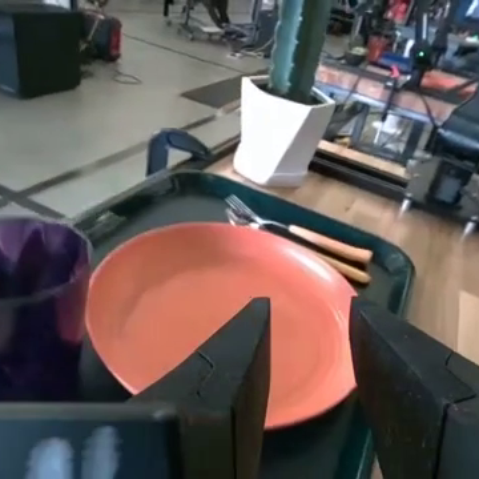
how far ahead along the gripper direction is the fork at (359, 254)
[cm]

40.7

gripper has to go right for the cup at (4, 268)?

no

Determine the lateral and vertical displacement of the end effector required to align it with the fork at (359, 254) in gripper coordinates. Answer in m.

right by 0.094 and down by 0.143

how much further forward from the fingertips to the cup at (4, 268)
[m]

0.170

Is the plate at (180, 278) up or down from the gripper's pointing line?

down

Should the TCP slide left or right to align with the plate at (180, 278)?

left

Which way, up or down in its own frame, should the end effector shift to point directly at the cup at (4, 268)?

down

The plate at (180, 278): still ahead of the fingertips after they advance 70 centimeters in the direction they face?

no

